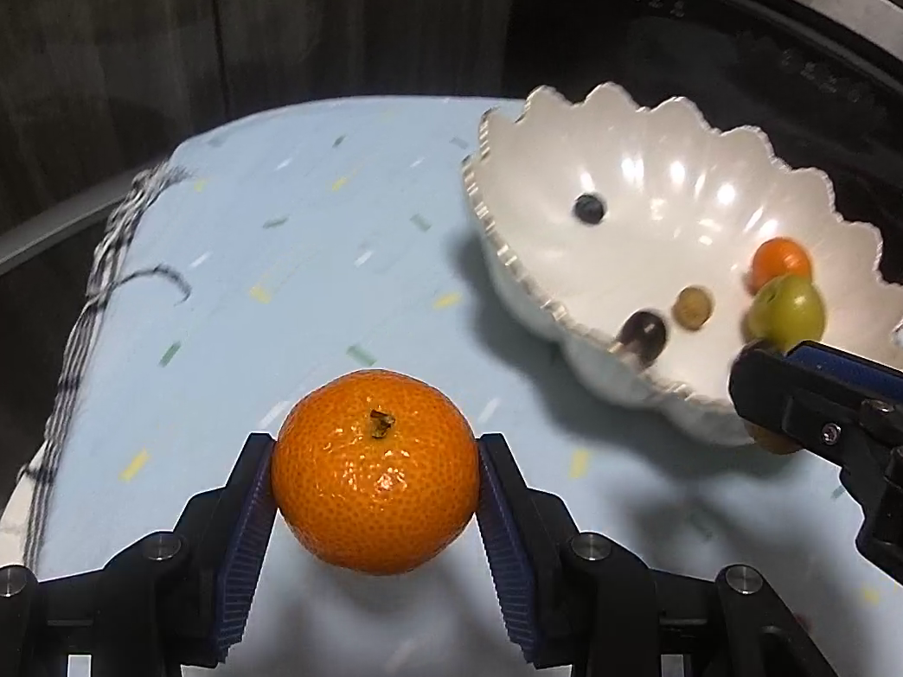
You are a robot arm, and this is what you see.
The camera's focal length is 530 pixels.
Question: From the camera's view, to reach the black dishwasher, which way must the dimpled orange at 373,466 travel horizontally?
Answer: right

Question: Seen from the camera, does the black dishwasher appear closer or farther than the dimpled orange at 373,466?
Answer: farther

Question: Would the dimpled orange at 373,466 be narrow enough to fit between fingers spread 10 cm apart? (Y/N)
Answer: Y

Question: Down or up in the picture: which way must the black dishwasher go to end up at the dimpled orange at 373,466?
Answer: down

